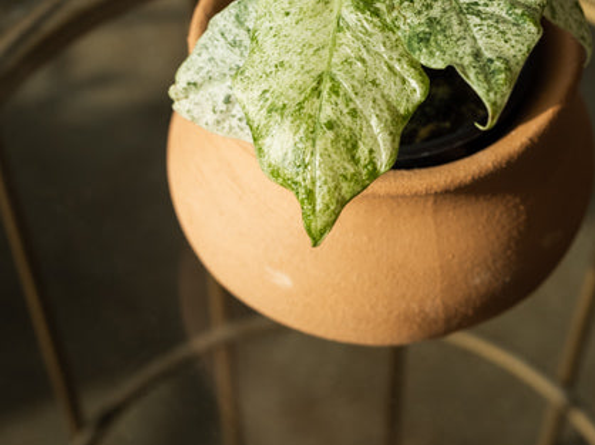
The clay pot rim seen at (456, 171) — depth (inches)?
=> 25.1
